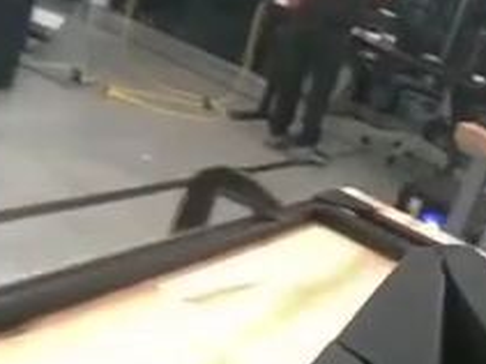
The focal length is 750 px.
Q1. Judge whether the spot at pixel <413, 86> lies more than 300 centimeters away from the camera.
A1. yes

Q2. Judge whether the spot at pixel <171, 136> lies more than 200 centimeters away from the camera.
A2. yes

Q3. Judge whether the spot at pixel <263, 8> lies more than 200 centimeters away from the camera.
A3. yes

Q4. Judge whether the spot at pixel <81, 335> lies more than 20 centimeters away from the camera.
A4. yes

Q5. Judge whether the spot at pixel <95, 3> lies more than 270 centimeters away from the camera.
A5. yes

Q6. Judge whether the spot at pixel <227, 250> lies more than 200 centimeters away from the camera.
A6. no

